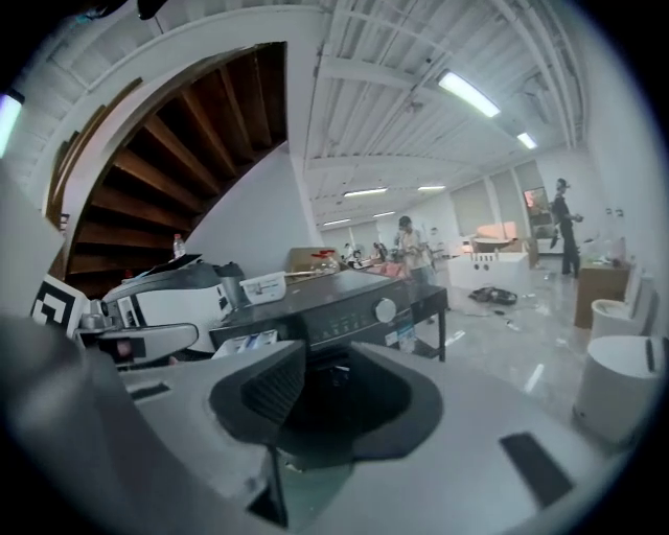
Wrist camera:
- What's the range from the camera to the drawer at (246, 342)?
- 0.36 m.
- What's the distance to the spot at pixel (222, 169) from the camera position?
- 1.27 m.
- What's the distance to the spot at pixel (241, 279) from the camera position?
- 1.35 m.
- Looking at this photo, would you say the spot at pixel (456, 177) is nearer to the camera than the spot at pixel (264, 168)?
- Nope.
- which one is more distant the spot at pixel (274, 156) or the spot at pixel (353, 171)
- The spot at pixel (353, 171).
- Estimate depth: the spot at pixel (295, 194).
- 1.79 m.
